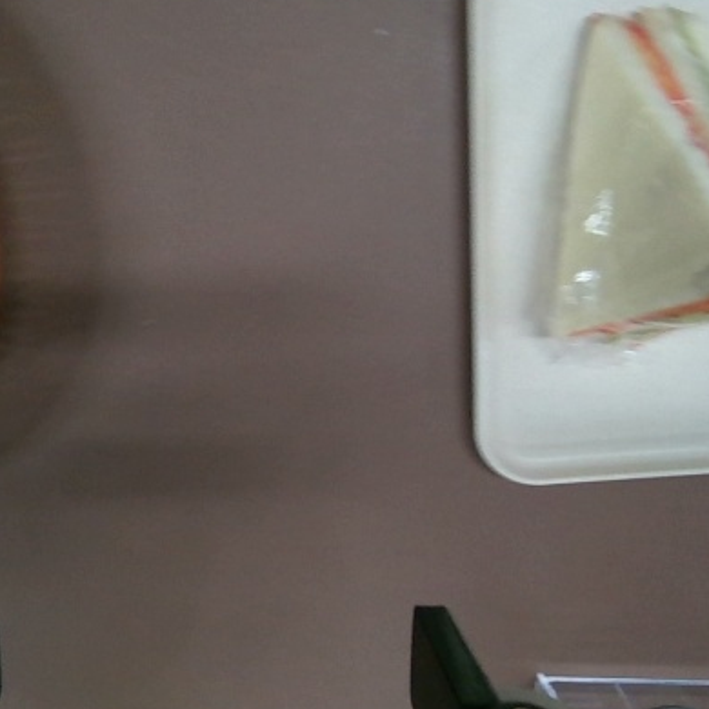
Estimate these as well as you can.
Operator: How far ahead, along the approach direction, is the sandwich @ (675, 191) from the gripper fingers?
Robot: 16.9 cm
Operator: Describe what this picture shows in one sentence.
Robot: A triangular sandwich in clear plastic sits on a pale tray on a brownish surface, with a blurry round brown object at the left edge and a dark gripper part at the bottom.
Operator: What depth does the camera see the cream tray @ (640, 424) at?
Robot: 36.1 cm
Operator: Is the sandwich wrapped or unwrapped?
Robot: Wrapped in clear plastic
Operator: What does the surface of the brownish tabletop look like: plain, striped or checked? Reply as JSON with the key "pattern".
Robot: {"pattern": "plain"}
